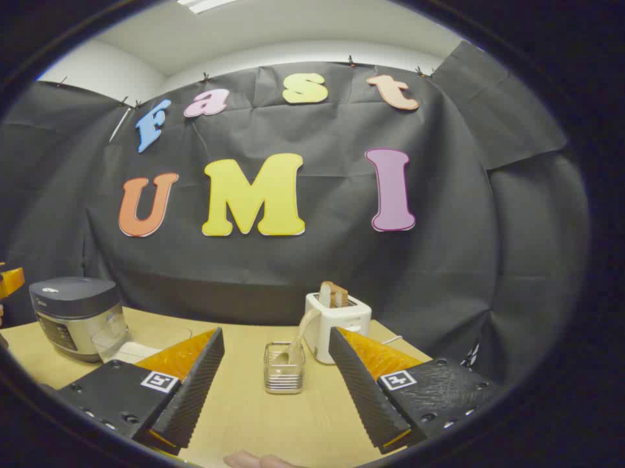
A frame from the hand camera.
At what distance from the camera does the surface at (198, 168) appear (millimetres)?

Approx. 673 mm.

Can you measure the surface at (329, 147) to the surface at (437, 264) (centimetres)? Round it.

Approx. 58 cm.

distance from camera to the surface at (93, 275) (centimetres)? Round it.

Approx. 51 cm.

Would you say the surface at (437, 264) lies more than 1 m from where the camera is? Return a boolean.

False

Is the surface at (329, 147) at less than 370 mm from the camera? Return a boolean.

False

